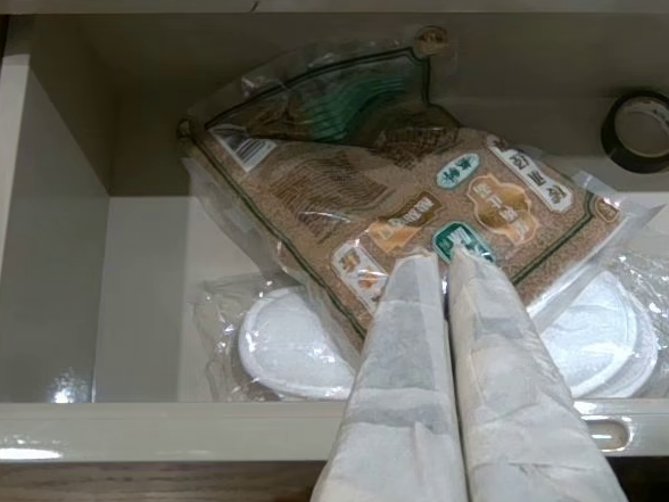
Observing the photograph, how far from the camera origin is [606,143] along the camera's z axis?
0.60m

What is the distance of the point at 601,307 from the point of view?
51.0 cm

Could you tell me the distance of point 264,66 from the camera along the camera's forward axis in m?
0.57

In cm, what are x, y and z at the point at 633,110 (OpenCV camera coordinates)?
(24.1, -11.2, 59.9)

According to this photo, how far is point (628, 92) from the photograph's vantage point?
0.61 m

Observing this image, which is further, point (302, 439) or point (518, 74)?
point (518, 74)

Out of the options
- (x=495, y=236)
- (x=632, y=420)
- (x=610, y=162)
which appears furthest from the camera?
(x=610, y=162)

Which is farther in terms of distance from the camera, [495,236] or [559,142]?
[559,142]

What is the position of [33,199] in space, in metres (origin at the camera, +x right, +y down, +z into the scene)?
(-0.180, -0.030, 0.464)

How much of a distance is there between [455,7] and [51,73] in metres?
0.26

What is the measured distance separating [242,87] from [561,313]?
0.29 metres

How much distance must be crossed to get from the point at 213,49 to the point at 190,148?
0.252 ft

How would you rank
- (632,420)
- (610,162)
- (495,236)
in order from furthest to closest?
(610,162) → (495,236) → (632,420)

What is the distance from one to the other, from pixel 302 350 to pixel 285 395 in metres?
0.04

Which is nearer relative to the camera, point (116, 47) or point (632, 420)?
point (632, 420)

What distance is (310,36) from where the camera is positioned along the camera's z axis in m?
0.54

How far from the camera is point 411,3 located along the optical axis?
41.2 cm

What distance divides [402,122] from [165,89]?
0.19 metres

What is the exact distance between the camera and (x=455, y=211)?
1.685ft

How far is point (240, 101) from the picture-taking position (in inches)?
23.30

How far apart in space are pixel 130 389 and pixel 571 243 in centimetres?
33.5

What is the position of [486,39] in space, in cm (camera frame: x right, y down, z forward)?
(10.8, -14.9, 53.7)

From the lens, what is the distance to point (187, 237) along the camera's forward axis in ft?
1.94
